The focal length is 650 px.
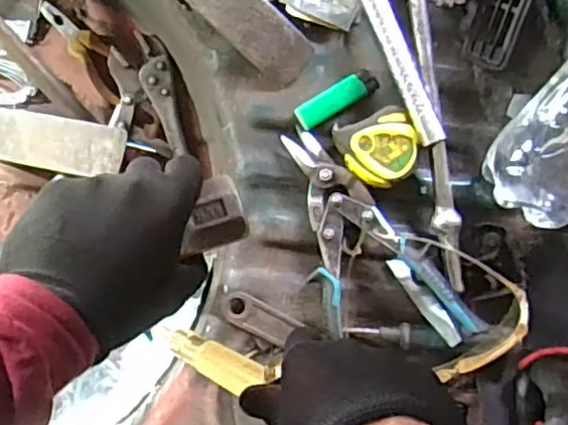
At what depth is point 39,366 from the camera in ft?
0.983

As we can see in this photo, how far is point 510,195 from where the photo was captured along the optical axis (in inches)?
22.06

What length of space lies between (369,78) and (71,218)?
0.342 metres

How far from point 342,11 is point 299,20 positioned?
42mm

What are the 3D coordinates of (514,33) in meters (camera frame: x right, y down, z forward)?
(0.209, -0.163, 0.588)

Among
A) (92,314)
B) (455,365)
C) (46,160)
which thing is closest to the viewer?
(92,314)

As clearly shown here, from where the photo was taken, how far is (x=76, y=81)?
2.424 ft

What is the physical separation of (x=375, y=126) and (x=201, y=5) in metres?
0.191

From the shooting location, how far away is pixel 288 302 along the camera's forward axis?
605 millimetres

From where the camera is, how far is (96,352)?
1.160 feet

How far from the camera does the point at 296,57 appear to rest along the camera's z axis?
600 mm

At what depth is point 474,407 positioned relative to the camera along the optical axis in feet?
1.959

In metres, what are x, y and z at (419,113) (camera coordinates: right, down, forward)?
(0.119, -0.088, 0.572)

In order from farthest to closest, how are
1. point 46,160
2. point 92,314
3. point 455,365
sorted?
point 46,160 > point 455,365 > point 92,314

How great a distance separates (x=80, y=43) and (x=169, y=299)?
43.9 centimetres

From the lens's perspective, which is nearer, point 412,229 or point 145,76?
point 412,229

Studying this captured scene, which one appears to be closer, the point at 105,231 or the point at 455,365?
the point at 105,231

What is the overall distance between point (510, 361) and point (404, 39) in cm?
31.1

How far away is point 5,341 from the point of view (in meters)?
0.296

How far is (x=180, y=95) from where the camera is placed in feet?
2.376

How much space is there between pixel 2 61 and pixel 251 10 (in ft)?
1.071

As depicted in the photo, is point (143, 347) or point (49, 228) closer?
point (49, 228)

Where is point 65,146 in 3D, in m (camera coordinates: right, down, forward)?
(-0.237, -0.072, 0.693)
